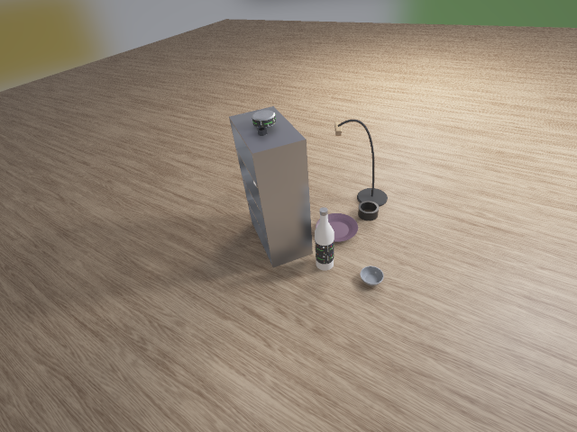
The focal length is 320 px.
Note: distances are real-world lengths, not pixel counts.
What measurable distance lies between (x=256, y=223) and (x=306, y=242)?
34.2 cm

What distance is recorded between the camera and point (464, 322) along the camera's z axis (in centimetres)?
112.9

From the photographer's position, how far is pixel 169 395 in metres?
1.030

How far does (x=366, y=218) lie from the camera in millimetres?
1558

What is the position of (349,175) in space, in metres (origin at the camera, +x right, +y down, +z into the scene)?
(0.352, -0.232, 1.869)

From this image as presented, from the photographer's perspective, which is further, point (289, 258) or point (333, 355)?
point (289, 258)

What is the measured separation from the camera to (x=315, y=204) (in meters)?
1.696

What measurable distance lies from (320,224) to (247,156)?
1.321 feet

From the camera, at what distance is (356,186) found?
1.784m

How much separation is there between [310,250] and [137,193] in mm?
1148

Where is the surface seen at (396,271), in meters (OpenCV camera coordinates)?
(0.441, 0.227, 1.323)

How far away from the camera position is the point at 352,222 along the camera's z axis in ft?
5.057

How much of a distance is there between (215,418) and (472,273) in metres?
1.071

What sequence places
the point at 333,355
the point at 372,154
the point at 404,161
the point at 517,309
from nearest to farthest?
the point at 333,355, the point at 517,309, the point at 372,154, the point at 404,161

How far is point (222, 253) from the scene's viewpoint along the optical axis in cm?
148.7

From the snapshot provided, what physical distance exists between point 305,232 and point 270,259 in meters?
0.213

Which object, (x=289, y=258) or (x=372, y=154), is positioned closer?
(x=289, y=258)

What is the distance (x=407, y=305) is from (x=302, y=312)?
392mm

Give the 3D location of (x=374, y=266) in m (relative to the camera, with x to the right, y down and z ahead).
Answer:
(0.349, 0.206, 1.309)

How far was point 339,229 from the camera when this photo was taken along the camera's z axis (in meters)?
1.531

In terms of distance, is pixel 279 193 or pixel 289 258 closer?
pixel 279 193

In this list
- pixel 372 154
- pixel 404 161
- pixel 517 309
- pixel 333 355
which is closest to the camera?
pixel 333 355

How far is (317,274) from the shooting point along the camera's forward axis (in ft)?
4.410
